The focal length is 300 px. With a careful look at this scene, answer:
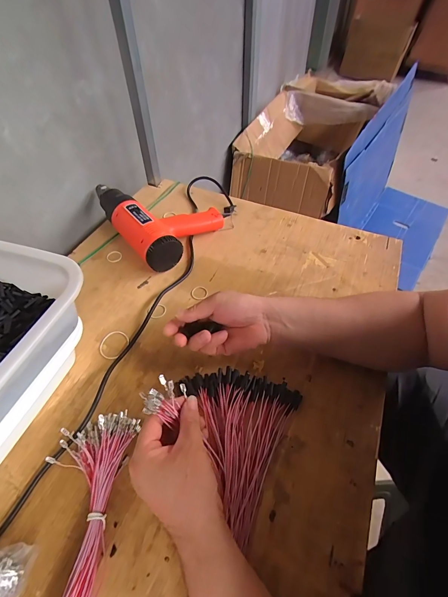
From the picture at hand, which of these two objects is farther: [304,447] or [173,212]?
[173,212]

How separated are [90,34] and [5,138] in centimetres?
27.9

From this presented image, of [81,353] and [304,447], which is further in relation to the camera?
[81,353]

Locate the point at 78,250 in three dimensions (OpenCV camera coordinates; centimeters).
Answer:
(-29.4, -9.8, 60.8)

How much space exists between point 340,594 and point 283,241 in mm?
524

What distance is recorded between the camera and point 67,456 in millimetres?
363

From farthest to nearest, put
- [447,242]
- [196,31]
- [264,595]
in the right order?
[447,242]
[196,31]
[264,595]

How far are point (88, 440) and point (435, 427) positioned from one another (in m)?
0.508

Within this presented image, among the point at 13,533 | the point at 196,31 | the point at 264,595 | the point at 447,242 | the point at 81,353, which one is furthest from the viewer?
the point at 447,242

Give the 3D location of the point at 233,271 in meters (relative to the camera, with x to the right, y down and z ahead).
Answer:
(0.019, -0.050, 0.568)

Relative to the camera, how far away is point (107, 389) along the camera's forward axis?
0.426 meters

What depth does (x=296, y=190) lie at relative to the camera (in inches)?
53.32

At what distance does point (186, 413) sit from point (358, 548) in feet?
0.767

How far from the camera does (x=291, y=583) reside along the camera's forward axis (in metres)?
0.310

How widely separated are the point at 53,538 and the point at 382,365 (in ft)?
1.479

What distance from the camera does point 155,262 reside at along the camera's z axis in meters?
0.535

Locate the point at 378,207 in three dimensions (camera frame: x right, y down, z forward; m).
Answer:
(0.969, -0.573, 1.890)

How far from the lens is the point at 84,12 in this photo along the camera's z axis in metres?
0.552

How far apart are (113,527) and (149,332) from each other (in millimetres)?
251

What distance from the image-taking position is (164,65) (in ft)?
2.769

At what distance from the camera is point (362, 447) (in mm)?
382

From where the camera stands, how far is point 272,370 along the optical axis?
447mm

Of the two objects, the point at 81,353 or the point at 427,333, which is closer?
the point at 427,333
